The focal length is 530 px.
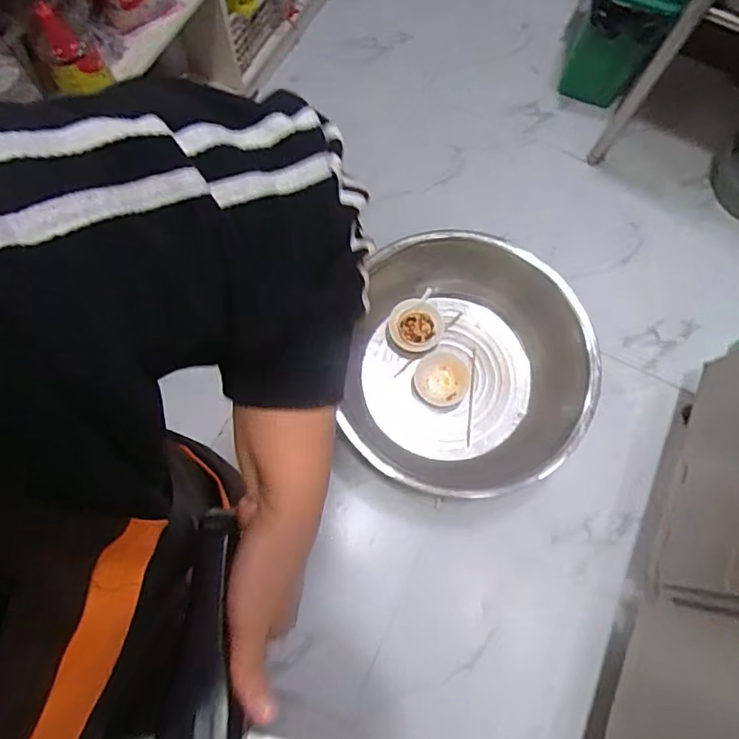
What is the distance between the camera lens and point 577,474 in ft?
4.06

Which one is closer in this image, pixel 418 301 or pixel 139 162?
pixel 139 162

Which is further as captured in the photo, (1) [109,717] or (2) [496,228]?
(2) [496,228]

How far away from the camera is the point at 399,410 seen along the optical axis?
52.54 inches

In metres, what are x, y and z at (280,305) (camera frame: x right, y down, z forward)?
(-0.049, -0.035, 0.290)

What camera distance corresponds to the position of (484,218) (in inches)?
59.18

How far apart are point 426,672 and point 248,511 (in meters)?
1.02

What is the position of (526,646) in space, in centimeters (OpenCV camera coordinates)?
(33.9, 60.0, 115.8)

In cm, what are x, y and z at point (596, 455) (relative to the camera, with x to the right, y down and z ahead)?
(53.0, 20.0, 124.7)

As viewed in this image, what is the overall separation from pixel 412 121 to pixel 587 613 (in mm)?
1347

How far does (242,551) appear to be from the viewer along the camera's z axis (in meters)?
0.32

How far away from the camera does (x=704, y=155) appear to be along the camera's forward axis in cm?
151.0

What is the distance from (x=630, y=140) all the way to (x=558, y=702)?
4.862ft

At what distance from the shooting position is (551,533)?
1.21 meters

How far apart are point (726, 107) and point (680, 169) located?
213mm

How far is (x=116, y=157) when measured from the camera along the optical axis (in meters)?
0.19

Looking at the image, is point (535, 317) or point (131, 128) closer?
point (131, 128)

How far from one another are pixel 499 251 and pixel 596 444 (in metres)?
0.51

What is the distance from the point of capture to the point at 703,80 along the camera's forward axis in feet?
4.93

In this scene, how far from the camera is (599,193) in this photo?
1.48 metres

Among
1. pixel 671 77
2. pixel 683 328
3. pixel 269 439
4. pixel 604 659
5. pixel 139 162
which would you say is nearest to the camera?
pixel 139 162

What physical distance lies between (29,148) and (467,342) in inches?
48.85

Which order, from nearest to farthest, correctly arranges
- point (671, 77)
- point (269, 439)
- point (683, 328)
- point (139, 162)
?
point (139, 162) < point (269, 439) < point (683, 328) < point (671, 77)
